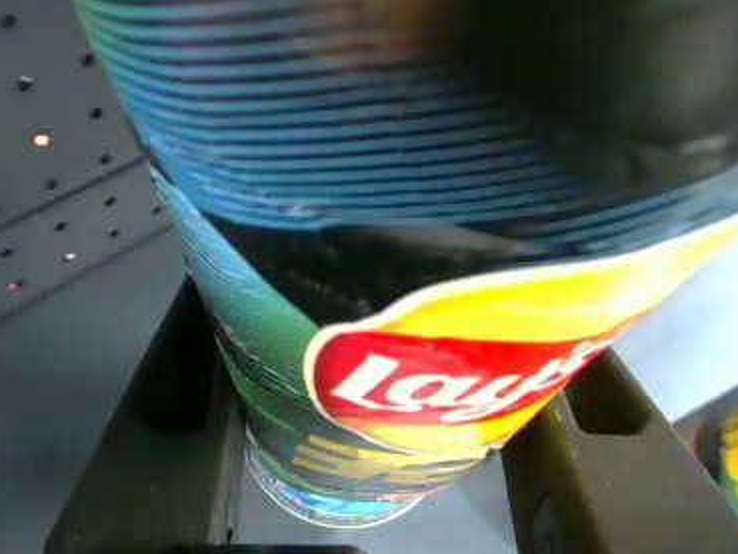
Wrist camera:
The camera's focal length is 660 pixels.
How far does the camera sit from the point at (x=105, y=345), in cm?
27.7
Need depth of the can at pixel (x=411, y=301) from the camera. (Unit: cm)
5.4
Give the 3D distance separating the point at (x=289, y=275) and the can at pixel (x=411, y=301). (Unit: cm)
1.0
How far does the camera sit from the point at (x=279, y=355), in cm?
6.5
